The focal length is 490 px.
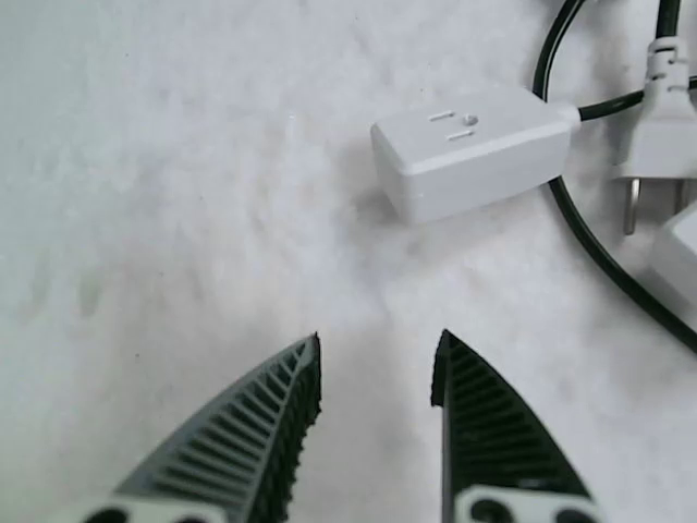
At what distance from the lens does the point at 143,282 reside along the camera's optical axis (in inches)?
6.14

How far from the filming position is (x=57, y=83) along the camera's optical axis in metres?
0.178

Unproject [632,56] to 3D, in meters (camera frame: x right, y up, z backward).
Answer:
(0.081, 0.055, -0.136)

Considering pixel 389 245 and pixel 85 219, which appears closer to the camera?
pixel 389 245

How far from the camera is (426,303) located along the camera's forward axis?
0.136 metres

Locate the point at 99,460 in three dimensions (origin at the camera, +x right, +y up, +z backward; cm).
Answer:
(-7.1, -6.1, -14.9)

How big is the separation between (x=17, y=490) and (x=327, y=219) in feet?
0.420

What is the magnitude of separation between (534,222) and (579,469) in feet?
0.206

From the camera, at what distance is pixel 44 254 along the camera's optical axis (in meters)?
0.166

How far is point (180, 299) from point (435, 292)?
7.7 centimetres

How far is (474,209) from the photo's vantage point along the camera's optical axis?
138mm

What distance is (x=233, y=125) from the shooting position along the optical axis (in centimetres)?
15.8

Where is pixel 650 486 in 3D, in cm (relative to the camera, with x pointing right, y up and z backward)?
(7.5, -5.5, -11.9)

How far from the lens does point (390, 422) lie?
13.3 cm

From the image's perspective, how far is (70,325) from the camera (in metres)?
0.159

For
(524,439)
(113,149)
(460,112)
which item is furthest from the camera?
(113,149)

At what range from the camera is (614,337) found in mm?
125

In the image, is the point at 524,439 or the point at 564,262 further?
the point at 564,262

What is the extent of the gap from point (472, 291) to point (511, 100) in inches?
1.99

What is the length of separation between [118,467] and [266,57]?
13.4 centimetres

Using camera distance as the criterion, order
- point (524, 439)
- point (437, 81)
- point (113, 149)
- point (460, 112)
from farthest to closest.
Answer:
1. point (113, 149)
2. point (437, 81)
3. point (460, 112)
4. point (524, 439)

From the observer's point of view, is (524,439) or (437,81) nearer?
(524,439)
